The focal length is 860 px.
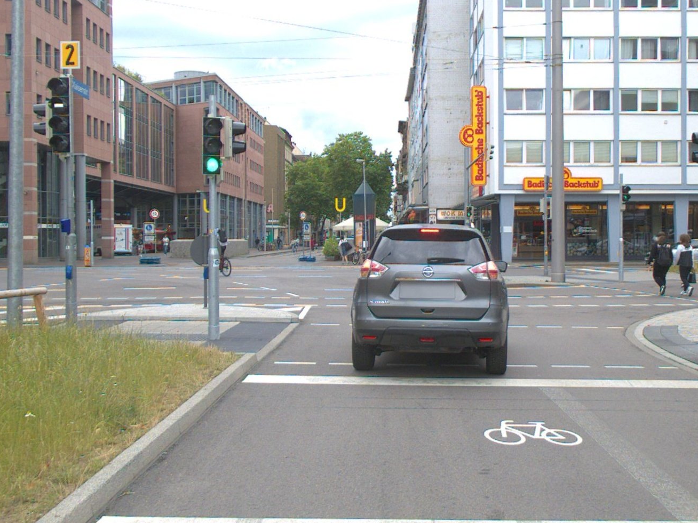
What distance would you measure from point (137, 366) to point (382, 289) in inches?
102

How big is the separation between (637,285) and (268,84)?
48.2 feet

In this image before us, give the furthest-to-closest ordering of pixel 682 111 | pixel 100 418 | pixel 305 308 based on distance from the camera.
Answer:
pixel 682 111 → pixel 305 308 → pixel 100 418

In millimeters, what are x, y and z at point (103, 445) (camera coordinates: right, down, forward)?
(-1684, 1213, 6095)

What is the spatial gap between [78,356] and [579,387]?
502 centimetres

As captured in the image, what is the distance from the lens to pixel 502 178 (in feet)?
159

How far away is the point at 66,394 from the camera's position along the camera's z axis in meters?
6.41

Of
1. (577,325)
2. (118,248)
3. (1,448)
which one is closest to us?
(1,448)

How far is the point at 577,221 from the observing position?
193ft

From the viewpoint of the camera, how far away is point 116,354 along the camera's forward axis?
8.07 m

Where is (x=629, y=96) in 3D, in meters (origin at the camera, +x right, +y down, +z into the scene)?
(17.61, -9.89, 52.87)

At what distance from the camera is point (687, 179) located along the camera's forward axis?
47969 millimetres

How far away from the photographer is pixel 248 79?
30.7 metres

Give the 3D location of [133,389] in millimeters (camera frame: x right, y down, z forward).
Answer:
(-1845, 1048, 7553)

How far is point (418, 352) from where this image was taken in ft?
31.1

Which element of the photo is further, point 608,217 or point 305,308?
point 608,217

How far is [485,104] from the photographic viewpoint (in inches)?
1988

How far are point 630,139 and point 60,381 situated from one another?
4595 cm

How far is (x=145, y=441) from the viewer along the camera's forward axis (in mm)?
6095

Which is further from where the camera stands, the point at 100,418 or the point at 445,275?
the point at 445,275

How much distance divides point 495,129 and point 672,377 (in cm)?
3968

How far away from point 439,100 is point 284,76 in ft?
110
